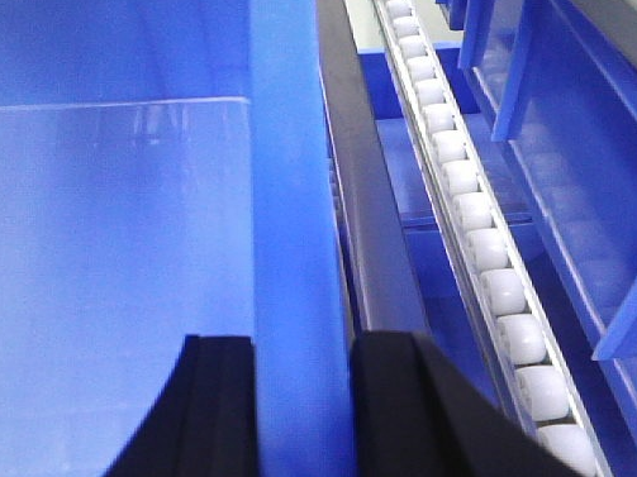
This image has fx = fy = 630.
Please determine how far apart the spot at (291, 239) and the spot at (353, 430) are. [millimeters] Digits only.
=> 35
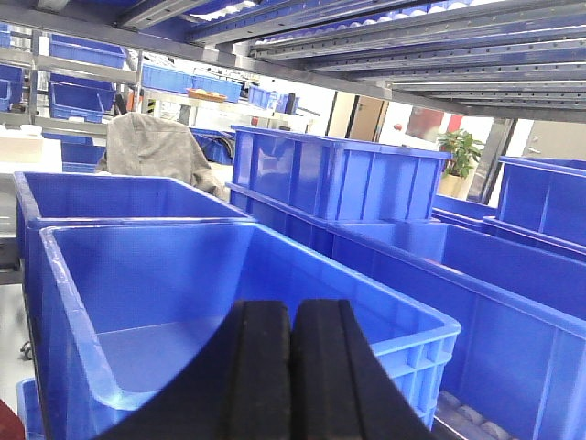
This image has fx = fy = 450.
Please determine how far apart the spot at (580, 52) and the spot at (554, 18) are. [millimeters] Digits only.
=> 219
